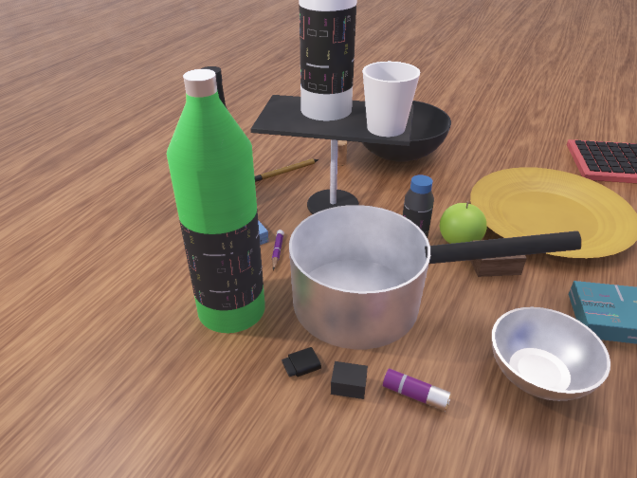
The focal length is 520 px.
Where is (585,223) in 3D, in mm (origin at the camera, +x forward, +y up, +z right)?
(828, 24, 413)

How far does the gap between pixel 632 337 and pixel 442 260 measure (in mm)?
243

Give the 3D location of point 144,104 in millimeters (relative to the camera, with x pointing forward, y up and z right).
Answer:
(1194, 308, -400)

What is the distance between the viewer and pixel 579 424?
1.821ft

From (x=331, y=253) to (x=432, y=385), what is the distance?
244 millimetres

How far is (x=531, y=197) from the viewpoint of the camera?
885 millimetres

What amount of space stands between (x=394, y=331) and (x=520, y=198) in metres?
0.395

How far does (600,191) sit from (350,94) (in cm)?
45.3

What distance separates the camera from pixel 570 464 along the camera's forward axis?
520 mm

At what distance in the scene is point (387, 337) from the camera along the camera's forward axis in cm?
62.7

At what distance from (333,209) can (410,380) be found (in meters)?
0.245

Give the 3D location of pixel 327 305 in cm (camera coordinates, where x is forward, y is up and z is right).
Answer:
(59.7, -7.6, 1.0)

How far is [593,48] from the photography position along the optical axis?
1484 millimetres

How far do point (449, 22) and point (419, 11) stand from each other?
0.482ft

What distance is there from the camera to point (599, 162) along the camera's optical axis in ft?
3.119

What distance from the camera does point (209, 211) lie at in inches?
21.10

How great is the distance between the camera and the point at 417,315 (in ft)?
2.190

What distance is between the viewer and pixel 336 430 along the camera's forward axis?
0.546 metres
